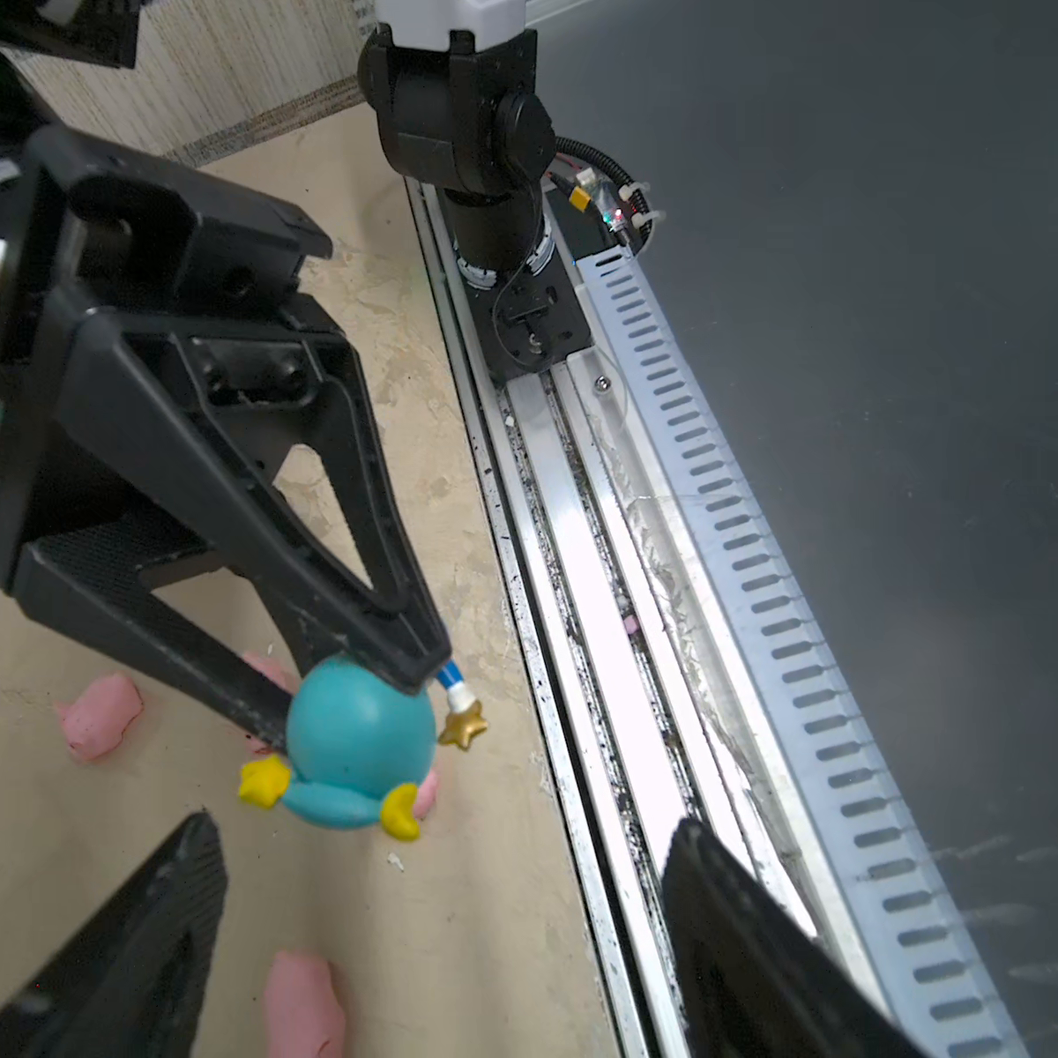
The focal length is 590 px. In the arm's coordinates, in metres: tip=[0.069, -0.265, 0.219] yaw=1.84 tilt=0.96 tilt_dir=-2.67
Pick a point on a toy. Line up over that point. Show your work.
Toy: at (361, 733)
Going straight down, the gripper lands at: (566, 838)
Error right in the image ≈ -0.015 m
Error up in the image ≈ 0.018 m
Image right, in the arm's axes = (cos(yaw), sin(yaw)) = (cos(1.84), sin(1.84)) = (-0.266, 0.964)
Image up, in the arm's axes = (-sin(yaw), cos(yaw)) = (-0.964, -0.266)
Move = error right × image right + error up × image up = -0.015 × (-0.266, 0.964) + 0.018 × (-0.964, -0.266) = (-0.013, -0.019) m
Goal = tip + move = (0.069, -0.265) + (-0.013, -0.019) = (0.056, -0.284) m
Length of the move = √((-0.013)² + (-0.019)²) = 0.023 m
Lined up before the move (within 0.02 m)? 0.023 ≥ 0.02, so no
